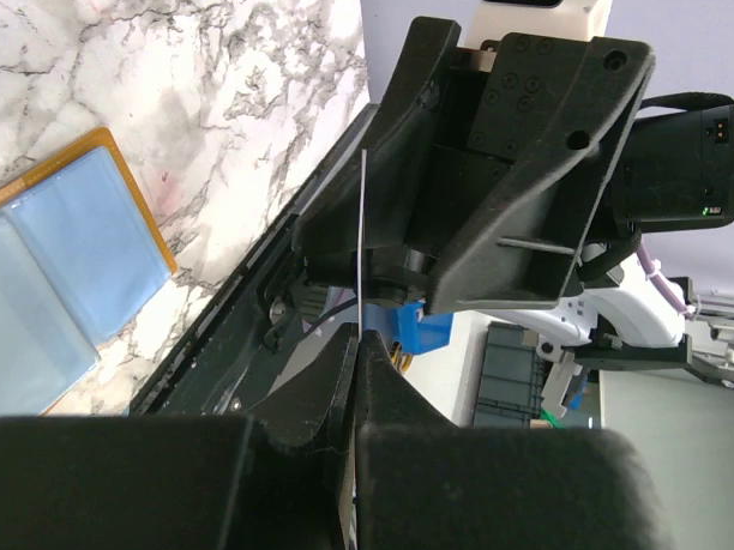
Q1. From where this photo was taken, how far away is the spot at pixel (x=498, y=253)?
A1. 0.158 metres from the camera.

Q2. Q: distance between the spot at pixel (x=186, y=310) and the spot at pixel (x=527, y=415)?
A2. Approximately 2.556 metres.

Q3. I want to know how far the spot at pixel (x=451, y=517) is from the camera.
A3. 0.029 metres or so.

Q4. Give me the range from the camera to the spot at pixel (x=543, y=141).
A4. Approximately 0.162 metres.

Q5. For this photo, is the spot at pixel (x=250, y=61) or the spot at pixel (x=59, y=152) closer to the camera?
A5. That's the spot at pixel (x=59, y=152).

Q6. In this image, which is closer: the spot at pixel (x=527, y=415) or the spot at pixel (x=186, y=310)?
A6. Going with the spot at pixel (x=186, y=310).

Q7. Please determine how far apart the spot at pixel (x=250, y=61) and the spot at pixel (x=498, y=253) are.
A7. Straight line: 0.315 metres.

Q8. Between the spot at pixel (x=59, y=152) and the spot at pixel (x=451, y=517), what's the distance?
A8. It comes to 0.273 metres.

